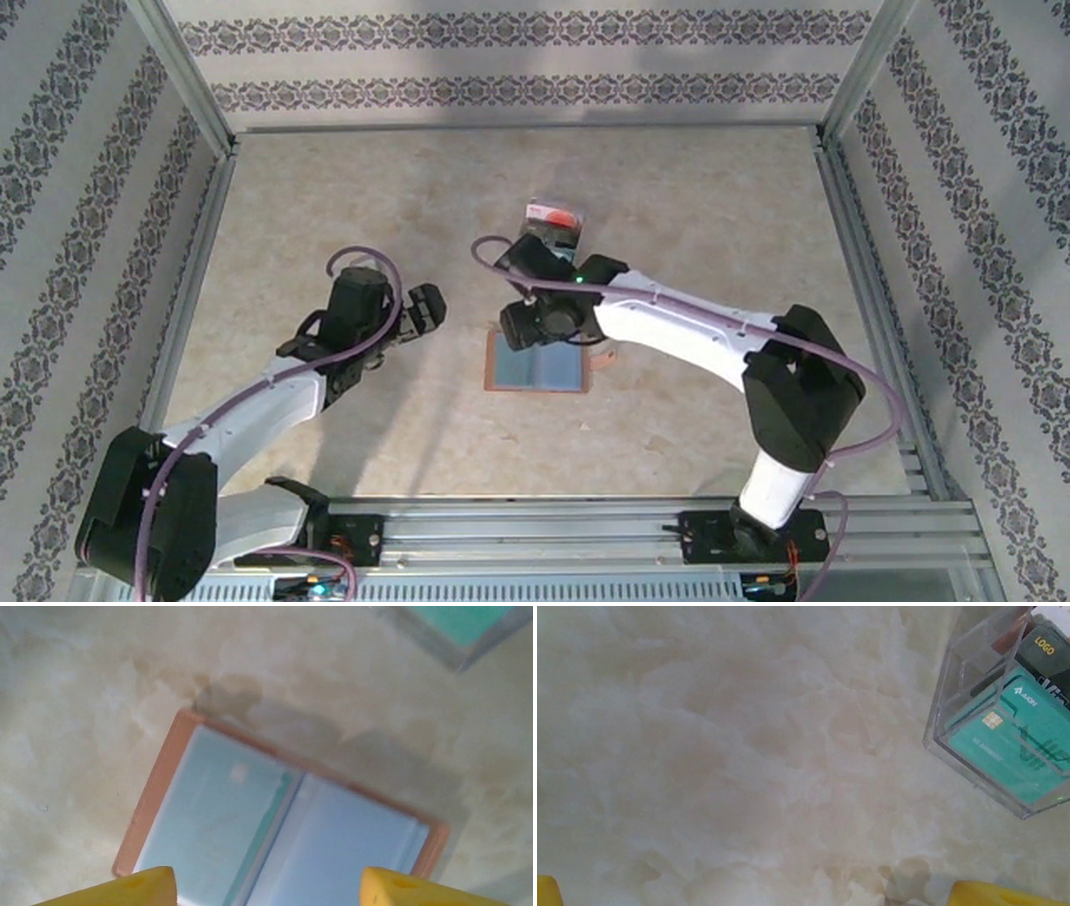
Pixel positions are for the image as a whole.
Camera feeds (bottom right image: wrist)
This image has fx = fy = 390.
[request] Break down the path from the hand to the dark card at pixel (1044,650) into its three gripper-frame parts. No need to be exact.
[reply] 18cm right, 3cm up and 18cm forward in the hand's frame.
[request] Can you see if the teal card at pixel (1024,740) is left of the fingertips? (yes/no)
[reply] No.
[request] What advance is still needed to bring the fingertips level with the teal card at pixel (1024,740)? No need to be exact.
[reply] Looks like 16cm.
